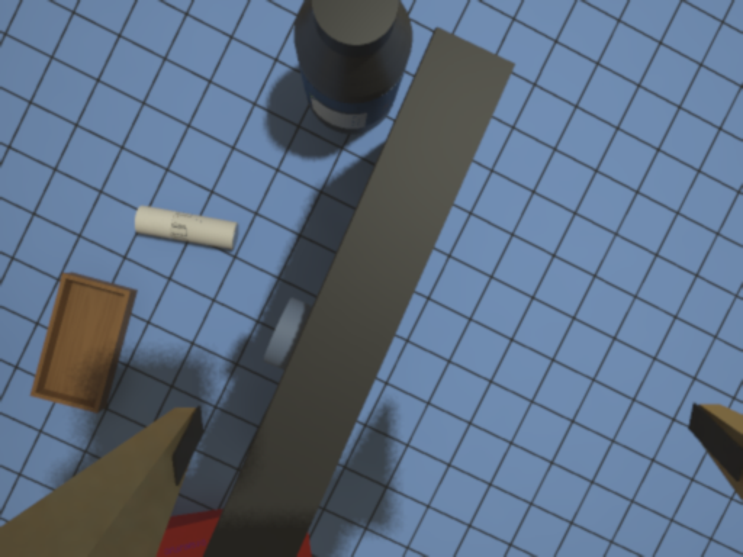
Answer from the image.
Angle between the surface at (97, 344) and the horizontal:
0 deg
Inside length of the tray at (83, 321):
6.1 centimeters
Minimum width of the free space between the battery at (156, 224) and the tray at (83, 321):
3.0 centimeters
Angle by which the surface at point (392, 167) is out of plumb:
90 deg
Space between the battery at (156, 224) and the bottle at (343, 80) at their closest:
6.9 centimeters
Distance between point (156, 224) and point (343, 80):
12.8 centimeters
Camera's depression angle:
86 deg
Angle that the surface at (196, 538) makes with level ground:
13 deg
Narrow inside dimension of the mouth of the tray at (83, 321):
3.0 centimeters
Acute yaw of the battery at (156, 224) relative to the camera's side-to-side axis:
10 deg
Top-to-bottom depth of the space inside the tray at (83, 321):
0.9 centimeters
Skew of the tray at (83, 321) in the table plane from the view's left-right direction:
74 deg
